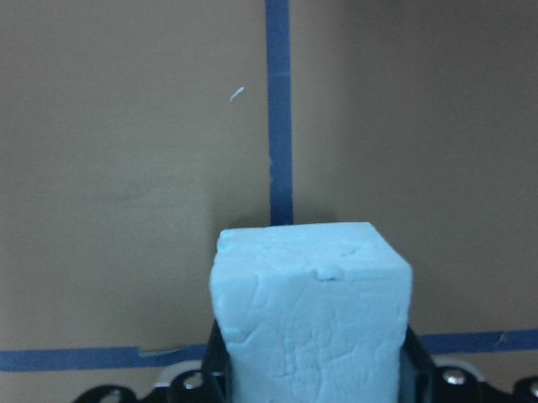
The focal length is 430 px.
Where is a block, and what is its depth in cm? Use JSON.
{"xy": [312, 298], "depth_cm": 13.5}
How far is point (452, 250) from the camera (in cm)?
20.9
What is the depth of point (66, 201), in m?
0.20
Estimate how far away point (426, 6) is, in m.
0.20
